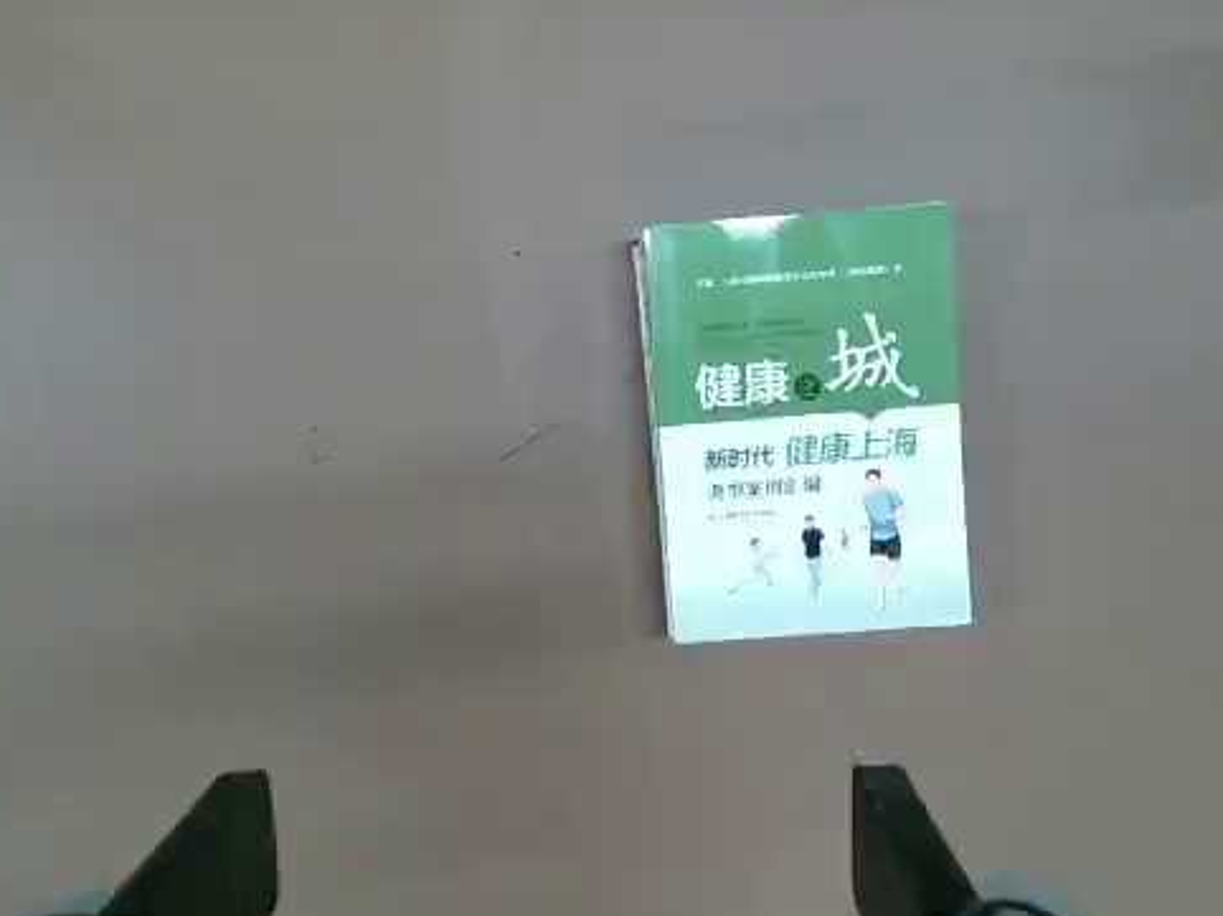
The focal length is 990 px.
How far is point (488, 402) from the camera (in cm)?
59.9
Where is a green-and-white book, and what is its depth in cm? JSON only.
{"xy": [810, 425], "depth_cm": 55.8}
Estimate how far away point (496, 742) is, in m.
0.618
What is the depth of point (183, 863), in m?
0.113
